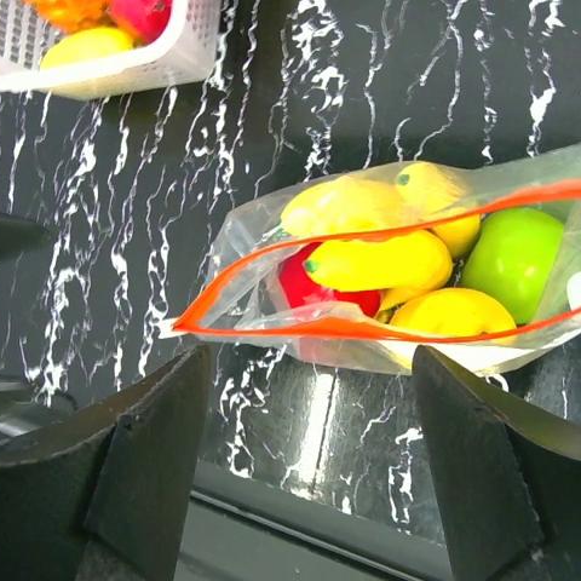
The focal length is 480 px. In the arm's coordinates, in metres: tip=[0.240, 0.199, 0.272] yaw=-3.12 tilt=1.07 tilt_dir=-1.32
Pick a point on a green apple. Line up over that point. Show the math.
Green apple: pixel (508, 265)
Going straight down, the gripper lands at: (438, 363)
Gap right in the picture ≈ 0.059 m
Gap up in the picture ≈ 0.058 m
Picture right, in the arm's axes = (cos(yaw), sin(yaw)) = (cos(-3.12), sin(-3.12)) = (-1.000, -0.022)
Picture up, in the arm's axes = (-sin(yaw), cos(yaw)) = (0.022, -1.000)
Move = gap right * picture right + gap up * picture up = 0.059 * (-1.000, -0.022) + 0.058 * (0.022, -1.000) = (-0.058, -0.059) m
Goal = tip + move = (0.240, 0.199) + (-0.058, -0.059) = (0.182, 0.140) m
Length of the move = sqrt((-0.058)^2 + (-0.059)^2) = 0.083 m
Lined up to begin with (within 0.02 m)? 0.083 >= 0.02, so no
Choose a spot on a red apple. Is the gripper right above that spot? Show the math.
Red apple: pixel (143, 18)
Going straight down, the gripper lands at: (438, 363)
Gap right in the picture ≈ -0.237 m
Gap up in the picture ≈ 0.318 m
Picture right, in the arm's axes = (cos(yaw), sin(yaw)) = (cos(-3.12), sin(-3.12)) = (-1.000, -0.022)
Picture up, in the arm's axes = (-sin(yaw), cos(yaw)) = (0.022, -1.000)
Move = gap right * picture right + gap up * picture up = -0.237 * (-1.000, -0.022) + 0.318 * (0.022, -1.000) = (0.244, -0.313) m
Goal = tip + move = (0.240, 0.199) + (0.244, -0.313) = (0.484, -0.114) m
Length of the move = sqrt(0.244^2 + (-0.313)^2) = 0.397 m
Lined up (within 0.02 m)? 0.397 >= 0.02, so no
